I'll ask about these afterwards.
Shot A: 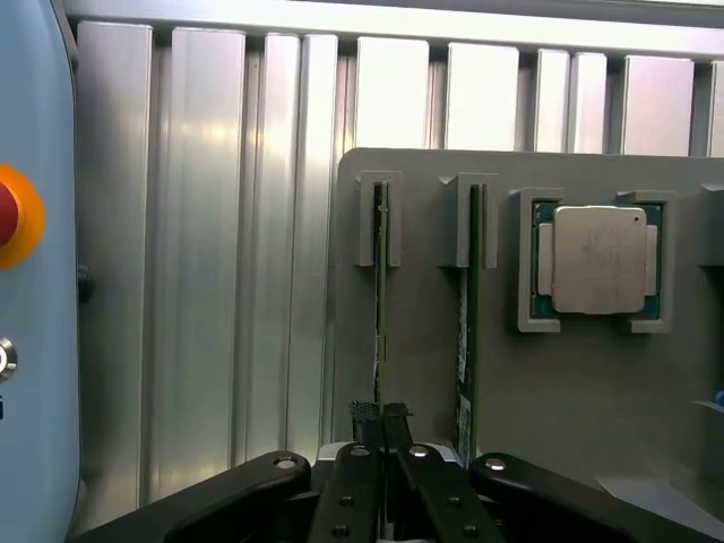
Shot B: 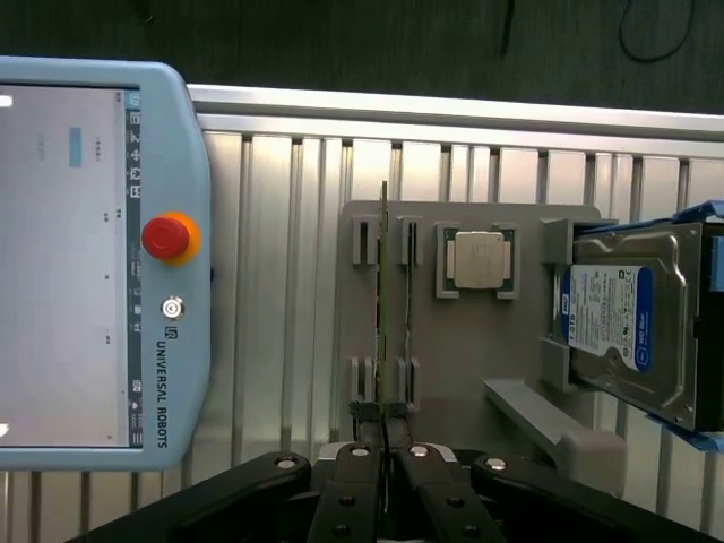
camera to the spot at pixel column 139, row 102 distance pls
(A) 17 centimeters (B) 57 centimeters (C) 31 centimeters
C

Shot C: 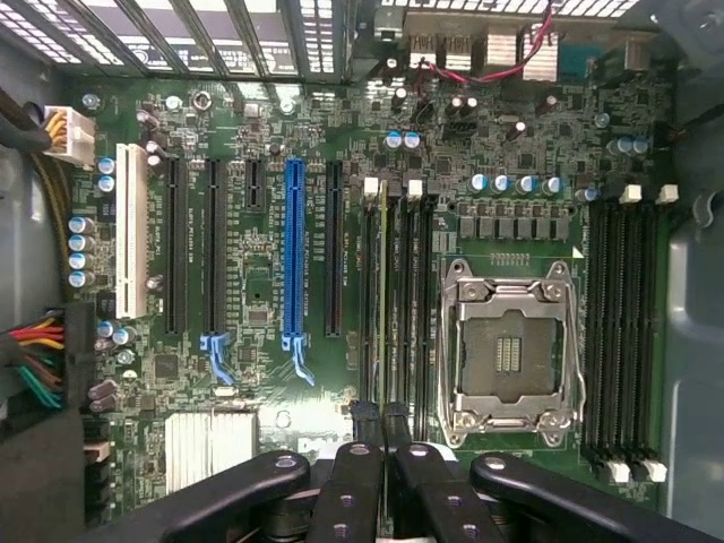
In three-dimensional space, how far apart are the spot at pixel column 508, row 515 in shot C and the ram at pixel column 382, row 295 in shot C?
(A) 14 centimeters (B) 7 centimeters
A

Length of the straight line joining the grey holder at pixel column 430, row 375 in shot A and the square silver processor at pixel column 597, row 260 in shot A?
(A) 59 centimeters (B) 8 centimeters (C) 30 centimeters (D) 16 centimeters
B

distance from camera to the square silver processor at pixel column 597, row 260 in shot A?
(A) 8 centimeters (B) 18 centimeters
B

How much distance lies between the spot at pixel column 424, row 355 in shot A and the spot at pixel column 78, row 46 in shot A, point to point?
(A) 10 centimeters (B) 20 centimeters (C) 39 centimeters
B

